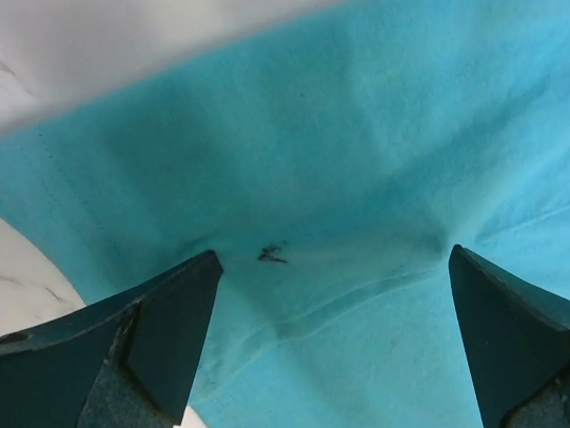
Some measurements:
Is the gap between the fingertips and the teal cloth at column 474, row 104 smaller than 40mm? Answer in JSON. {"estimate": false}
